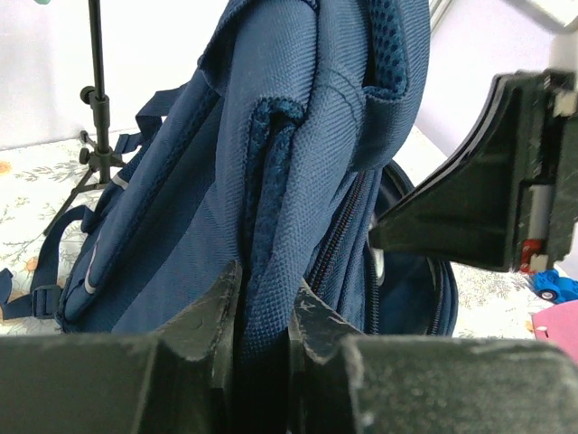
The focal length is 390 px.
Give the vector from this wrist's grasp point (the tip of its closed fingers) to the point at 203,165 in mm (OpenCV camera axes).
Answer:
(-29, -43, 24)

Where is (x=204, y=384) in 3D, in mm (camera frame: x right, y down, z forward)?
(-12, 23, 52)

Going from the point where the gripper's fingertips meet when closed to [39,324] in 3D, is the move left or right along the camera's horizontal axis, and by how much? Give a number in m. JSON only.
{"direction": "left", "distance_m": 0.264}

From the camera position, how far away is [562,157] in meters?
0.179

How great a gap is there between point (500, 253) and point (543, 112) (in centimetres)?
7.4

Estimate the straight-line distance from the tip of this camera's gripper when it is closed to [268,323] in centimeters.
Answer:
6.2

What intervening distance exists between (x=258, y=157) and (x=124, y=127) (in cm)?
60.5

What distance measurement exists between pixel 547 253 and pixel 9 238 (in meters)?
0.538

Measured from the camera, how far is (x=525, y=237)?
0.199 meters

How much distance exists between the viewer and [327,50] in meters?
0.097

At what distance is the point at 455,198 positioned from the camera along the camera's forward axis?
21.6cm

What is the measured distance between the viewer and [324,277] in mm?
146

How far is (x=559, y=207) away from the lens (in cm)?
18.6

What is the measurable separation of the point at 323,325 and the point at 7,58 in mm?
540

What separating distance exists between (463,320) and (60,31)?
690 millimetres

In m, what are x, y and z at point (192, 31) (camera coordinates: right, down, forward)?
(-0.142, -0.272, 0.563)

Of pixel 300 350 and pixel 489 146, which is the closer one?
pixel 300 350

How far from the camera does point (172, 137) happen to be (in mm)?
161

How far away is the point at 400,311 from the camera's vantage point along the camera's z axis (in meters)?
0.225

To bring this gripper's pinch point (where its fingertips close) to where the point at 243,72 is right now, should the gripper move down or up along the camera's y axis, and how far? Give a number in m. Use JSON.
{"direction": "up", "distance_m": 0.058}

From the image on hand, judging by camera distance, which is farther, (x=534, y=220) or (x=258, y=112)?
(x=534, y=220)

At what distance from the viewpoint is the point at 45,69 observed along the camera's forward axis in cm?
47.9

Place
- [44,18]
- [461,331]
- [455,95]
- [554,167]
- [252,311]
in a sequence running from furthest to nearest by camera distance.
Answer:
1. [455,95]
2. [461,331]
3. [44,18]
4. [554,167]
5. [252,311]

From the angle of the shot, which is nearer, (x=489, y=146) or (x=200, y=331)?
(x=200, y=331)

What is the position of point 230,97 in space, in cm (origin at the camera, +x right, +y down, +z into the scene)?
(-1.6, -3.2, 10.2)

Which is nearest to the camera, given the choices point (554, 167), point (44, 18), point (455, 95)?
point (554, 167)

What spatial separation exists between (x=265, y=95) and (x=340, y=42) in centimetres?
2.6
